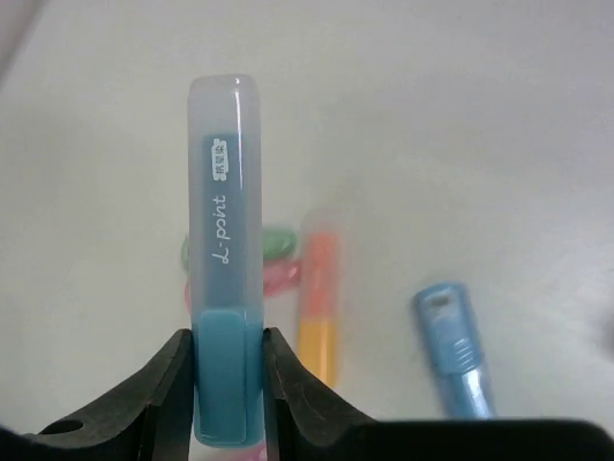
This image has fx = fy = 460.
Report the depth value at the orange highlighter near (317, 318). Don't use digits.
Twenty-seven centimetres
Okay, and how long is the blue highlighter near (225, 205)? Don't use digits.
Eleven centimetres
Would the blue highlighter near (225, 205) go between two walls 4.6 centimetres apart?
Yes
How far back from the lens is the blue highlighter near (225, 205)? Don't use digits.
Fourteen centimetres
